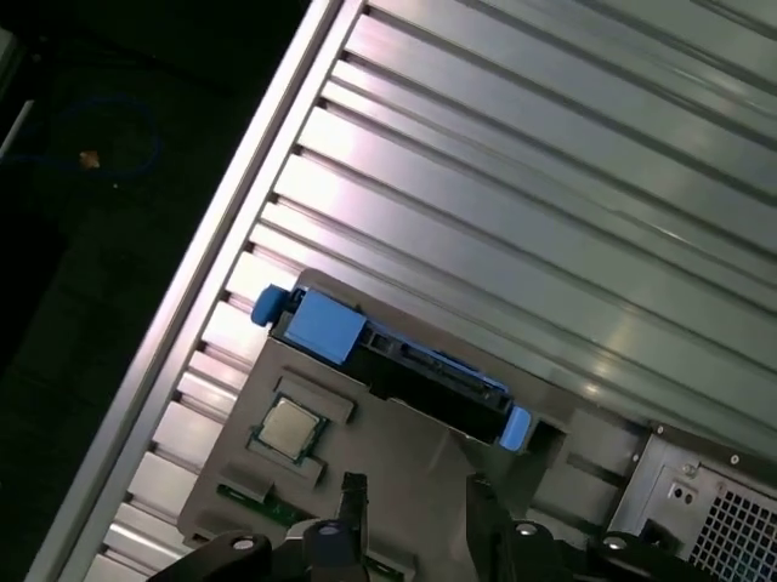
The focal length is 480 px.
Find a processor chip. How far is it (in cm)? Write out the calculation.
Position in the image: (289, 427)
Opposite edges: (266, 417), (313, 441)
Span in the image = √((313 - 266)² + (441 - 417)²) = 53 px
Actual span ≈ 3.5 cm
Depth = focal length × actual span / span in the image = 480 × 3.5 / 53 = 31.7 cm
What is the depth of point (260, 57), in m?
1.19
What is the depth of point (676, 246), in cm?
35.5
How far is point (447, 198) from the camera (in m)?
0.35
